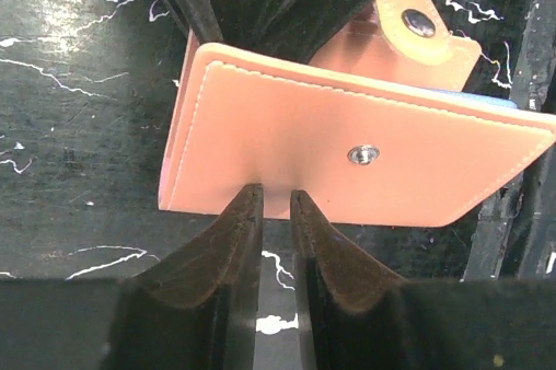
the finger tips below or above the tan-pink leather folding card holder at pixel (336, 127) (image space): Below.
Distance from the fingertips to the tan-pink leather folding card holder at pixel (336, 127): 0.03 metres.
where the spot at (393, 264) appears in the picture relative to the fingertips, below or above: Below.
